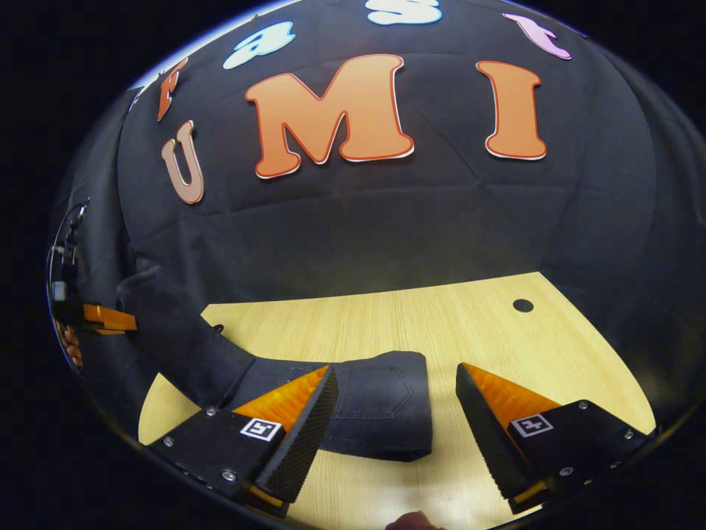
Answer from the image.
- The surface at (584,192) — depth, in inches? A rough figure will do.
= 15
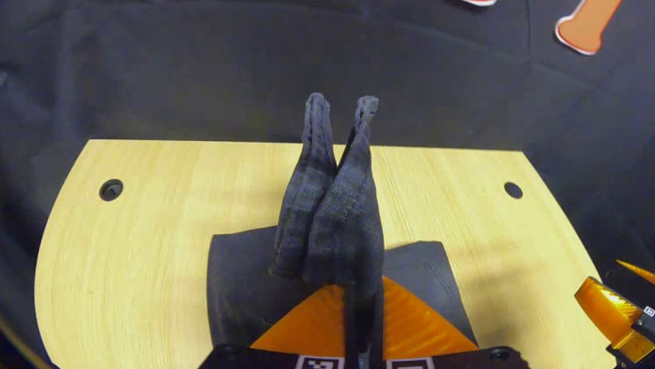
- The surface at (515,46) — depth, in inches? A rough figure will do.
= 14
